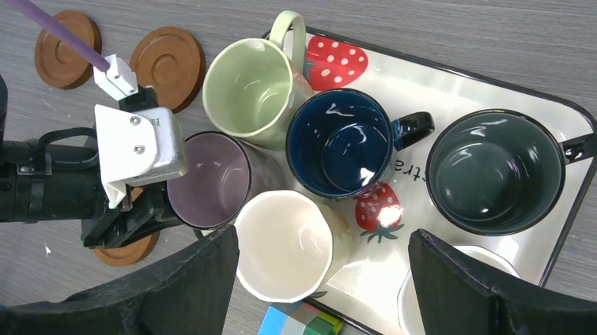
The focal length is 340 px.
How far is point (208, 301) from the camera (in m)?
0.112
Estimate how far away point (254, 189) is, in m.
0.291
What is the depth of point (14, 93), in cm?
50.6
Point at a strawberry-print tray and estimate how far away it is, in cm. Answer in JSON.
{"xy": [481, 87], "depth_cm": 32.0}
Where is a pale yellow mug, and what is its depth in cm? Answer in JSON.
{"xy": [282, 245], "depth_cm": 29.4}
